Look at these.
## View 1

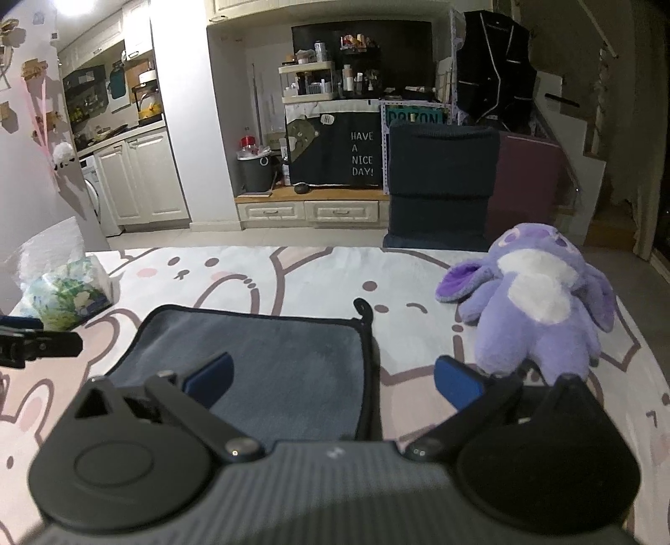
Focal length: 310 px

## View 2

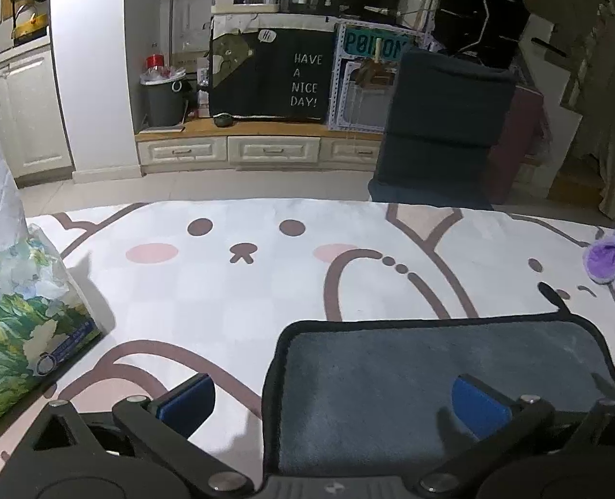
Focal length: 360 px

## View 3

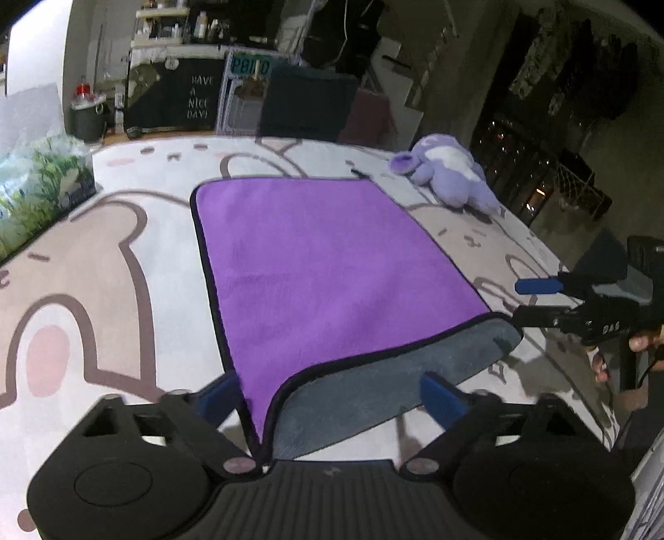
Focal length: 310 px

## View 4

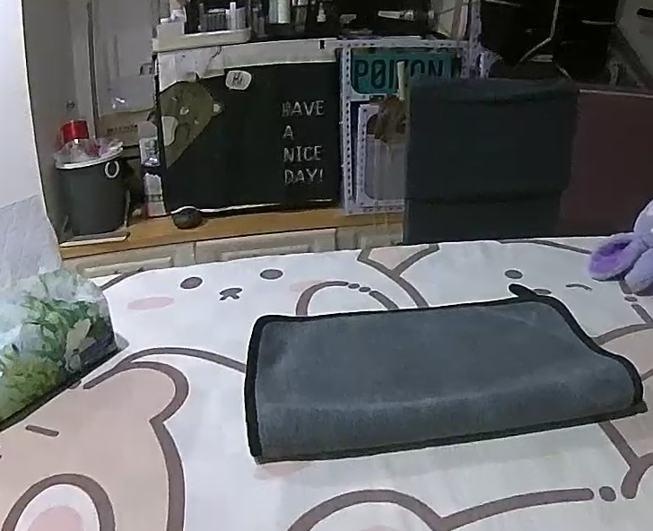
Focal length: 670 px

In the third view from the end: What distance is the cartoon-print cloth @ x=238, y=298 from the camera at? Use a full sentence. The estimated depth of the cartoon-print cloth @ x=238, y=298 from the camera is 0.9 ft.
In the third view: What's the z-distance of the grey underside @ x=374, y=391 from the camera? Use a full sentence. Measured from the camera, the grey underside @ x=374, y=391 is 0.7 ft away.
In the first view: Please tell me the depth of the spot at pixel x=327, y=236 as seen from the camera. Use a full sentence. Measured from the camera, the spot at pixel x=327, y=236 is 6.7 ft away.
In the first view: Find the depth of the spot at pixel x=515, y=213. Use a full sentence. The camera is separated from the spot at pixel x=515, y=213 by 5.0 ft.
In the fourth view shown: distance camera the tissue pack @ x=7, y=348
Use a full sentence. The depth of the tissue pack @ x=7, y=348 is 1.6 ft.
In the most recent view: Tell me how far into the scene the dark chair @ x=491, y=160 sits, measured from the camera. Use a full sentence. Along the camera's viewing axis, the dark chair @ x=491, y=160 is 4.5 ft out.
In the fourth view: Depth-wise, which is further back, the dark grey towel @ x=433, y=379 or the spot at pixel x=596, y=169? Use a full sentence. Between the dark grey towel @ x=433, y=379 and the spot at pixel x=596, y=169, the object deeper in the scene is the spot at pixel x=596, y=169.
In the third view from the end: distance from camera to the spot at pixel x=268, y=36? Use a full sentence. The spot at pixel x=268, y=36 sits 5.1 ft from the camera.
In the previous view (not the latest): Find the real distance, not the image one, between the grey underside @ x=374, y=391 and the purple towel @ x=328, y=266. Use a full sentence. Measured in 3D, the distance from the grey underside @ x=374, y=391 to the purple towel @ x=328, y=266 is 0.5 ft.
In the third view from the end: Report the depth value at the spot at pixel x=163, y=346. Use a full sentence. The distance between the lens and the spot at pixel x=163, y=346 is 0.8 ft.
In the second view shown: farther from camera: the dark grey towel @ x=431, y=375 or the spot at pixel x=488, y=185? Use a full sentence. Out of the dark grey towel @ x=431, y=375 and the spot at pixel x=488, y=185, the one further from the camera is the spot at pixel x=488, y=185.
